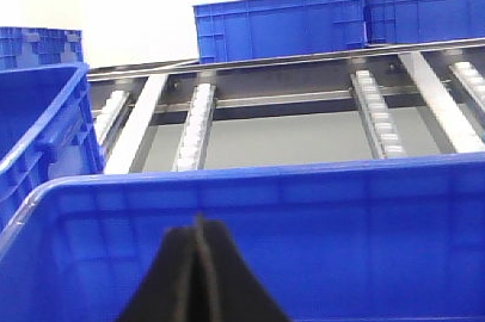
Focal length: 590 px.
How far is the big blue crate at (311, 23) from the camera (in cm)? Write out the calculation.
Real size ≈ 42.0 cm
Edges: (199, 35), (363, 17)
Size in pixels = √((363 − 199)² + (35 − 17)²) = 165 px
Depth = focal length × real size / size in pixels = 590 × 42.0 / 165 = 150.2 cm
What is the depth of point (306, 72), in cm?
115.3
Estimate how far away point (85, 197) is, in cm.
52.0
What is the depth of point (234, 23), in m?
1.53
